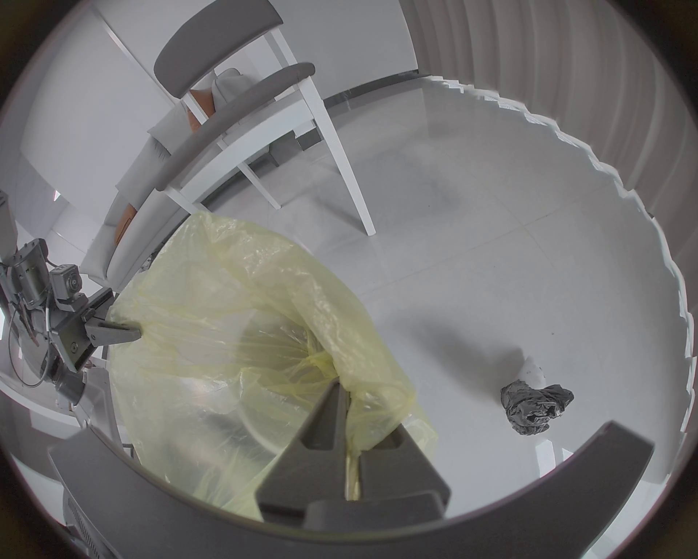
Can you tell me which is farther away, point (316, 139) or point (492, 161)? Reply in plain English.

That would be point (316, 139).

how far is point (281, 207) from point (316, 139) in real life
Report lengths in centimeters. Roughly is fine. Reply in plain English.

Somewhere around 55 cm.

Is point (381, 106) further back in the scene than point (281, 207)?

yes

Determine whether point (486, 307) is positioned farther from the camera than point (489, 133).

no

